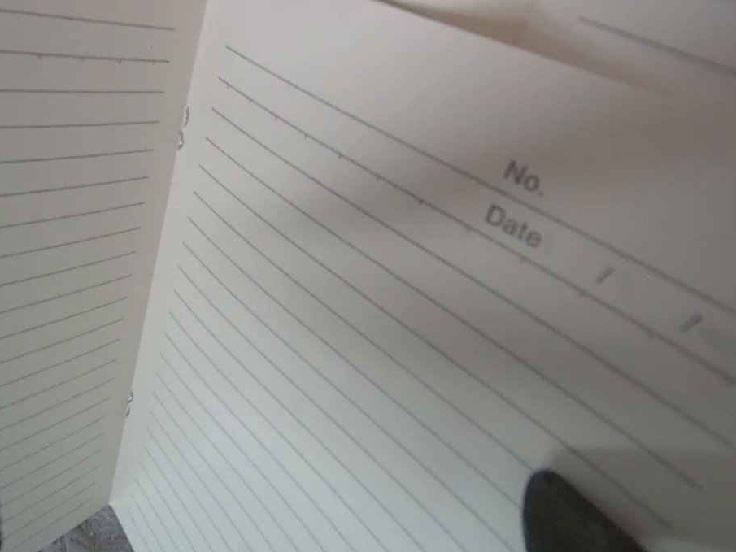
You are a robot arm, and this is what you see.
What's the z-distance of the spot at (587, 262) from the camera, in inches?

3.9 in

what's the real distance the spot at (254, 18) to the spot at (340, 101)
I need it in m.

0.037 m

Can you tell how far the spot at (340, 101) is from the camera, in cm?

12.2 cm

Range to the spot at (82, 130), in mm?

127 mm

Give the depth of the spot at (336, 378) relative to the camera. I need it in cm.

13.7 cm

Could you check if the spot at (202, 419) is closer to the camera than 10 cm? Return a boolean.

false

